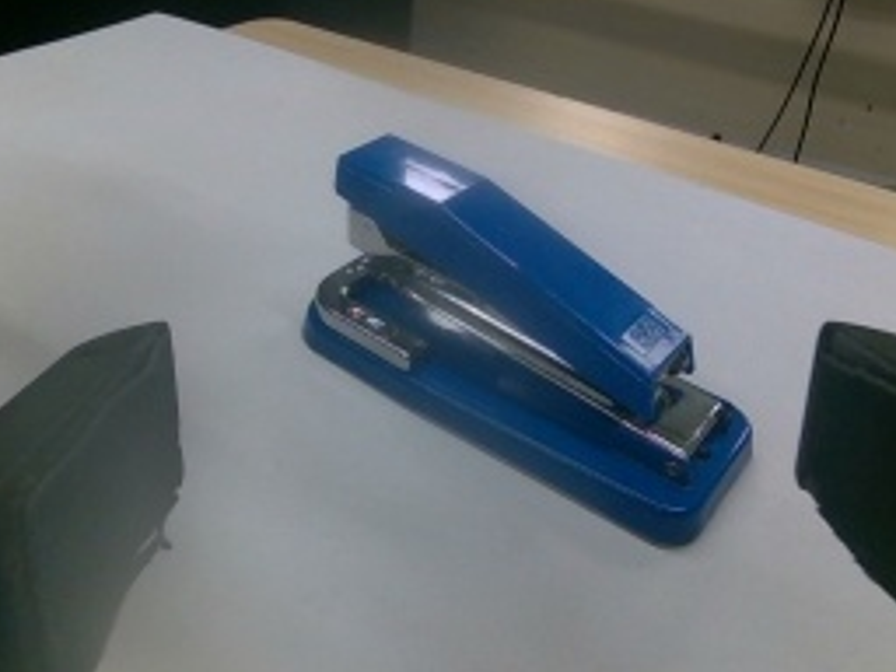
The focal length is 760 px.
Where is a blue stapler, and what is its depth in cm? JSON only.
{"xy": [474, 316], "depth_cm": 21.5}
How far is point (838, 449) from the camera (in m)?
0.081
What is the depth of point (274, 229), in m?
0.300
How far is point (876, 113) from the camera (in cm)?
124.5
